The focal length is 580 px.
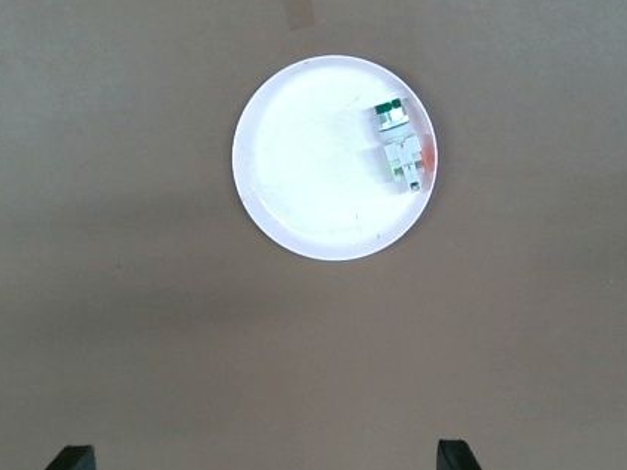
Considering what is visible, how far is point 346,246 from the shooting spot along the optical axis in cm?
55.0

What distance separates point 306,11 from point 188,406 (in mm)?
412

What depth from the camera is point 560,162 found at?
0.526m

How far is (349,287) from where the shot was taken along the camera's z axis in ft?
1.856

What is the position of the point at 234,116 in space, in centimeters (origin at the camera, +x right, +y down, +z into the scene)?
(-7.3, -10.9, 53.2)

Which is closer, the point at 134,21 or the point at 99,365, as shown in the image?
the point at 134,21

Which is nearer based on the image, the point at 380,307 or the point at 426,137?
the point at 426,137

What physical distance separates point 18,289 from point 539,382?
0.538 m

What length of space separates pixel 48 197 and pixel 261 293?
229 mm

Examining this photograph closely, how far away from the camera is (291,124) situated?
1.735 ft

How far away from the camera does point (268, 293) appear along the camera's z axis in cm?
57.2

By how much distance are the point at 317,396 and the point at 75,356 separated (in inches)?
10.15

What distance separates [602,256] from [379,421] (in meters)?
0.274

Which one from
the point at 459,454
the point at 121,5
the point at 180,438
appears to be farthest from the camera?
the point at 180,438

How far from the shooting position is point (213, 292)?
0.574m

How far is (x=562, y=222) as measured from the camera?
0.539 metres

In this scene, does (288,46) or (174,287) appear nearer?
(288,46)

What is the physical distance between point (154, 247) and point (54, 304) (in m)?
0.126

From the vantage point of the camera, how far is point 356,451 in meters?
0.608

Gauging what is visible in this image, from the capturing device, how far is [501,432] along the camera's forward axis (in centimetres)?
59.4

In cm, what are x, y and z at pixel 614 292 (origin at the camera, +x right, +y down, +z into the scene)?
(28.8, 5.5, 55.2)

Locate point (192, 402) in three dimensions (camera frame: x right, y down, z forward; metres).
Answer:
(-0.127, 0.176, 0.605)

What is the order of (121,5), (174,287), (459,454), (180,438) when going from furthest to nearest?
(180,438) > (174,287) > (121,5) > (459,454)
